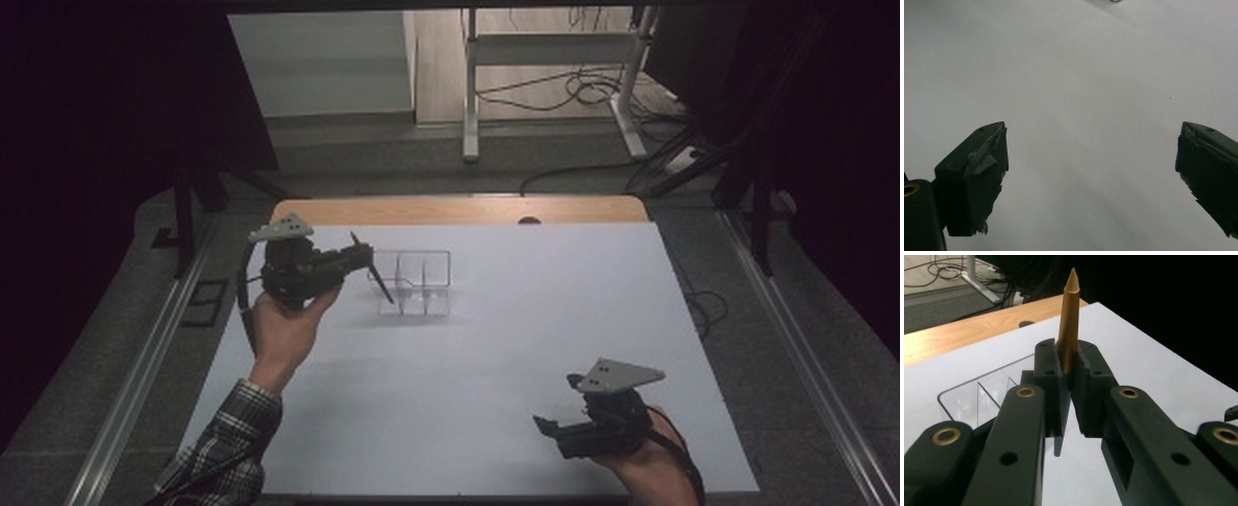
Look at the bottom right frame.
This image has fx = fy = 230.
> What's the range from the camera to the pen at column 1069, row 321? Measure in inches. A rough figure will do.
4 in.
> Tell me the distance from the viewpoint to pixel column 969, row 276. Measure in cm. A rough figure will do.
182 cm.
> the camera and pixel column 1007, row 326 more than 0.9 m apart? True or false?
False.
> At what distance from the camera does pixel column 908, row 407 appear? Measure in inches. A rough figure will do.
11 in.
